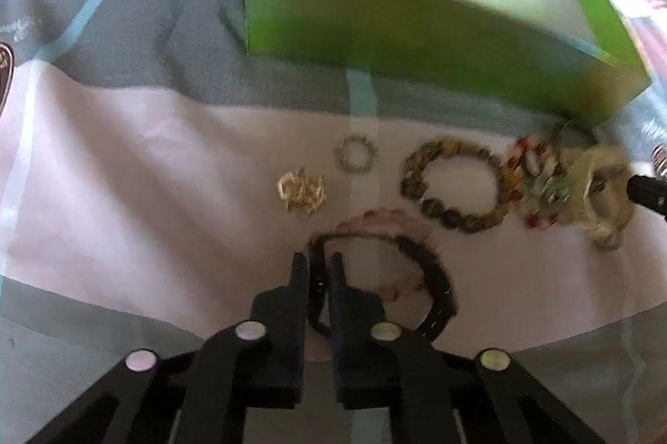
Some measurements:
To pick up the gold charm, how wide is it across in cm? 2.2
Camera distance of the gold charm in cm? 16.1
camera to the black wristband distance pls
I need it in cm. 16.1
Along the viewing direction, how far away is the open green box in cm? 17.1
